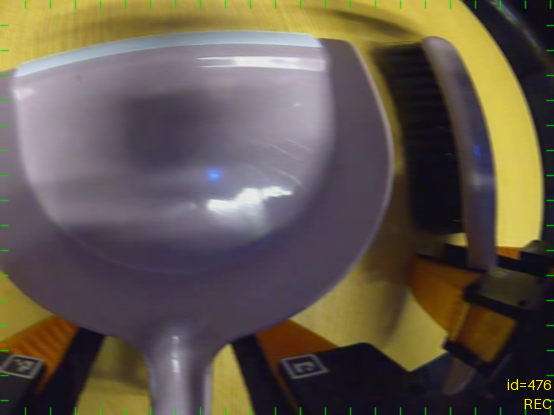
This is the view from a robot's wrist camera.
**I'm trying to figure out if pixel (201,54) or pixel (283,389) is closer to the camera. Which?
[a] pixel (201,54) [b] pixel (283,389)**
[b]

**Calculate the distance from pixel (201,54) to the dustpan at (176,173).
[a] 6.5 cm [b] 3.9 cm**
[a]

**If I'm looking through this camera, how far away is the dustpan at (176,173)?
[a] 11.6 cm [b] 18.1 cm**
[a]

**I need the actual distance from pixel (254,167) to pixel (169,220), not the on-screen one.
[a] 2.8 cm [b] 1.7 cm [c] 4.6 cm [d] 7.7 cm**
[c]

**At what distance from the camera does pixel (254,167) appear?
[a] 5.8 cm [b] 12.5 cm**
[b]

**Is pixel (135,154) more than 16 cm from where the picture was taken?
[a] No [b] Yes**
[a]

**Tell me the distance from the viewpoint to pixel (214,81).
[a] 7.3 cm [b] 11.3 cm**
[b]

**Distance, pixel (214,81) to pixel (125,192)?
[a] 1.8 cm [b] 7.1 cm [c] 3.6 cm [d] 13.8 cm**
[b]

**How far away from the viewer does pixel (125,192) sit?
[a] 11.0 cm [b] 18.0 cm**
[a]

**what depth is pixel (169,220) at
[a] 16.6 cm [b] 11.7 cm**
[b]

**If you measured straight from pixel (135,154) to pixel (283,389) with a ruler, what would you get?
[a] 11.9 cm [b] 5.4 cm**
[a]

